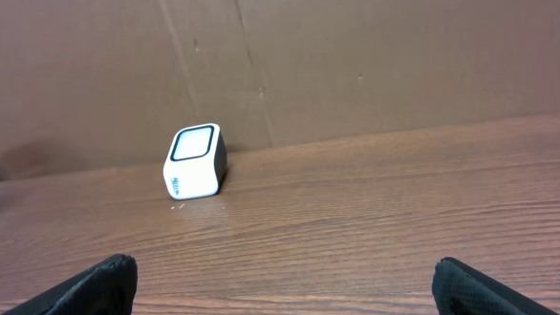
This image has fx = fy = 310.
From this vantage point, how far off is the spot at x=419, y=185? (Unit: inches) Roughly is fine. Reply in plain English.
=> Measured from the camera, the spot at x=419, y=185 is 17 in away.
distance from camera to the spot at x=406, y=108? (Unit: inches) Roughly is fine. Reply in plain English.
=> The spot at x=406, y=108 appears at a camera distance of 23 in.
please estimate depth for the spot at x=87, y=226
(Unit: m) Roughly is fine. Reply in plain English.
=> Seen from the camera, the spot at x=87, y=226 lies at a depth of 0.52 m.
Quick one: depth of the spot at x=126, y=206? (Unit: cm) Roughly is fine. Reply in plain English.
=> The spot at x=126, y=206 has a depth from the camera of 56 cm.
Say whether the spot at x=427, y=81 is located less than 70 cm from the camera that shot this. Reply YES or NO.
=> YES.
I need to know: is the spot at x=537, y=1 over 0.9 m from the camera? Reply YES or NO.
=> NO.
